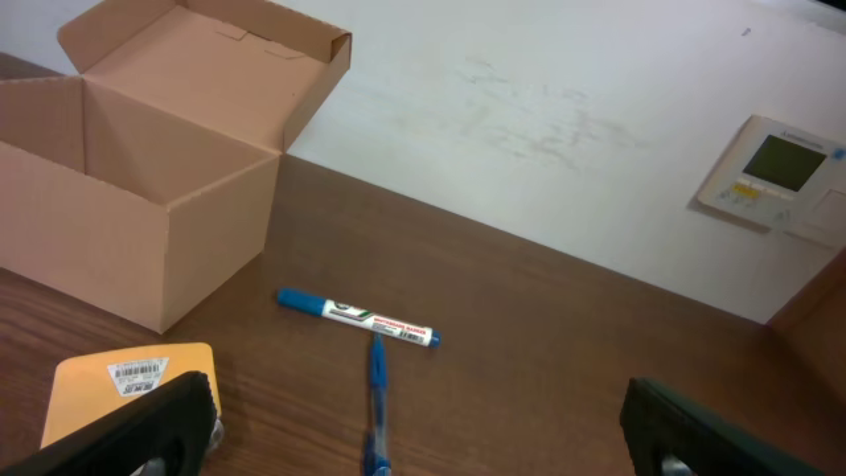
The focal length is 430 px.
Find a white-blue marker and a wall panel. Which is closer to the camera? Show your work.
White-blue marker: pixel (357, 317), depth ≈ 35.4 cm
Wall panel: pixel (775, 179), depth ≈ 55.9 cm
Compare the depths: 35.4 < 55.9
Closer: white-blue marker
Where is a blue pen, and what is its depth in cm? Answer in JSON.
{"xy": [377, 410], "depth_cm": 29.1}
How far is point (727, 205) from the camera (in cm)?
58.2
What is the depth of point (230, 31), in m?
0.431
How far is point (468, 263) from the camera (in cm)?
51.7
